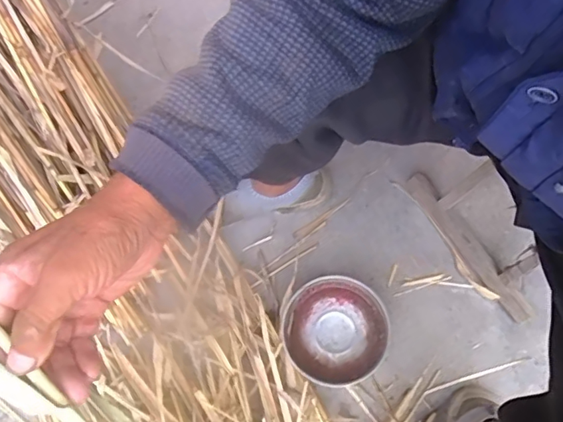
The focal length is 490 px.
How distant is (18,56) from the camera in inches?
23.22

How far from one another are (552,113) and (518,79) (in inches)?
1.04

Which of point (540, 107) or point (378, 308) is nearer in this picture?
point (540, 107)

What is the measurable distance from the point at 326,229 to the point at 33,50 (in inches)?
20.56

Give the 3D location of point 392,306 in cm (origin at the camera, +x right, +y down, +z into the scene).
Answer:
(18.5, 15.8, 81.8)

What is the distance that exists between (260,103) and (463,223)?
0.614m

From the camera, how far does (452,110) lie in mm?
408

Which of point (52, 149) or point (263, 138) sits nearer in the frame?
point (263, 138)

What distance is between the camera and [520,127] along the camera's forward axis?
294 mm

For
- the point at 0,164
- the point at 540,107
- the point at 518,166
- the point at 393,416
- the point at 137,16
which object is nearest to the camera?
the point at 540,107

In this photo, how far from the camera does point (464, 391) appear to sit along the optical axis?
766 mm

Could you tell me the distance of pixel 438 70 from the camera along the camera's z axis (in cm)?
42.5

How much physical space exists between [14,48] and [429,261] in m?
0.696

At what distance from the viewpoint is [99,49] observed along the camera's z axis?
0.939 metres

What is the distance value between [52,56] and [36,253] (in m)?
0.412

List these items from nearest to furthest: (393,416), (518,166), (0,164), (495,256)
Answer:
(518,166), (0,164), (393,416), (495,256)

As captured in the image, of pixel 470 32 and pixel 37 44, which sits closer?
pixel 470 32

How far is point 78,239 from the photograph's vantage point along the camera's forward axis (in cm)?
28.7

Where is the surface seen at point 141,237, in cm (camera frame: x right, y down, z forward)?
(-9.0, 1.7, 31.4)

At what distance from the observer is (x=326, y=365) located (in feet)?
2.599

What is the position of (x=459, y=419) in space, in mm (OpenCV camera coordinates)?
(256, 300, 708)

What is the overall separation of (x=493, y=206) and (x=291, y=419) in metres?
0.499

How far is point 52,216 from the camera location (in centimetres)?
65.5
